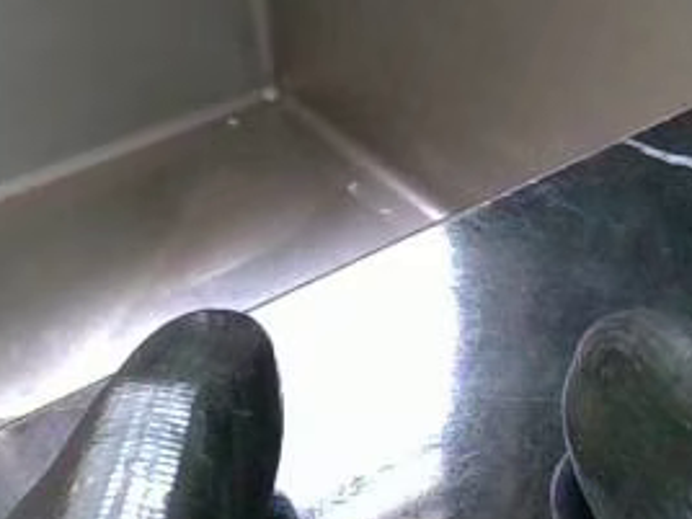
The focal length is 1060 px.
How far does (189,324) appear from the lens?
0.094 m

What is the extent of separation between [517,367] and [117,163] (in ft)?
1.685

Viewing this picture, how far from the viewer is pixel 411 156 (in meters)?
0.538

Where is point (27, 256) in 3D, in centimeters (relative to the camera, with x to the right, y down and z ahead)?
(-16.7, -0.1, 54.5)

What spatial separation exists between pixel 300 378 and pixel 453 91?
38.3 centimetres

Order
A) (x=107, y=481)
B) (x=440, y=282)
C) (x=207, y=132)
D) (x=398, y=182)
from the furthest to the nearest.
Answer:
(x=207, y=132) → (x=398, y=182) → (x=440, y=282) → (x=107, y=481)

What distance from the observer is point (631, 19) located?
0.379 m

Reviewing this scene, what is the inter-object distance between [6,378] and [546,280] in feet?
1.295

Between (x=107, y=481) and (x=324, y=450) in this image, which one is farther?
(x=324, y=450)

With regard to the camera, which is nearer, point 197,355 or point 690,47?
point 197,355

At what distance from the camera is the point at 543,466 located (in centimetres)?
10.6

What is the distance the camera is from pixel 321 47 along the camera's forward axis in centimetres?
57.0

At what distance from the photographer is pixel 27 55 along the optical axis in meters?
0.549

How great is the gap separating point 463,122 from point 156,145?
0.695 feet

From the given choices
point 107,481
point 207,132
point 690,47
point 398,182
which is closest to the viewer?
point 107,481

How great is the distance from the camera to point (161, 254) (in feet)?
1.779

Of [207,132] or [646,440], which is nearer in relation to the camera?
[646,440]

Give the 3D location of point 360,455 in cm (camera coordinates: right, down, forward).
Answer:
(0.2, 2.1, 10.9)

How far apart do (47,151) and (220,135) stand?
0.332ft

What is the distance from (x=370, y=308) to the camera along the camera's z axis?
0.128 m

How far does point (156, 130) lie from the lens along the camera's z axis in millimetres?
617

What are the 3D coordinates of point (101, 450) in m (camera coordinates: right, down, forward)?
(-0.017, 0.013, 0.071)
